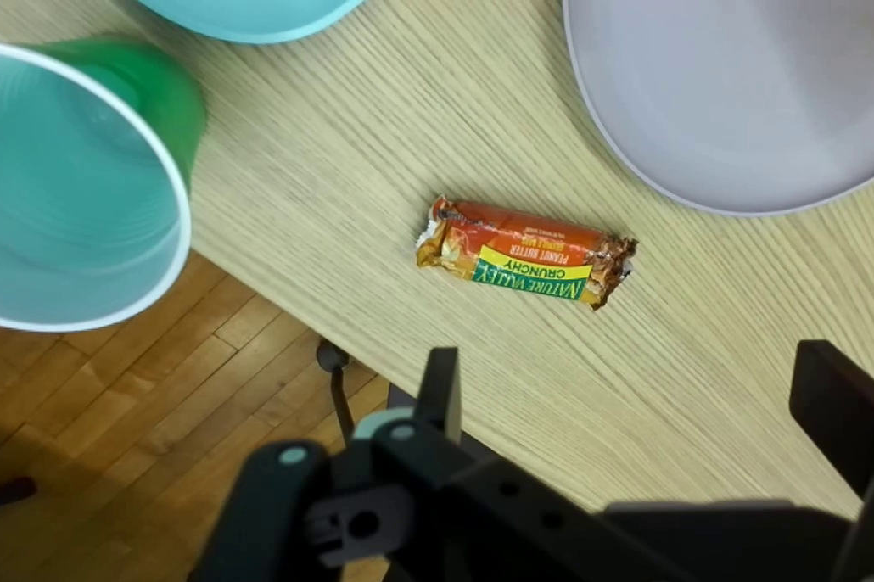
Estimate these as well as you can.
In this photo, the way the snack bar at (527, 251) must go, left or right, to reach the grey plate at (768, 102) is right.
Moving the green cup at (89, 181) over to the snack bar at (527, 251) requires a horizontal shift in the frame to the right.
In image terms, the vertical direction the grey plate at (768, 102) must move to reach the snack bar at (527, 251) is down.
